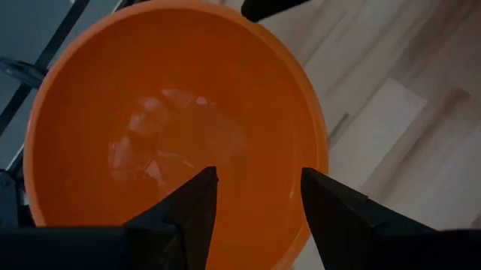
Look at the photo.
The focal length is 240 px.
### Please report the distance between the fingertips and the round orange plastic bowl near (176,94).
~15.2 cm

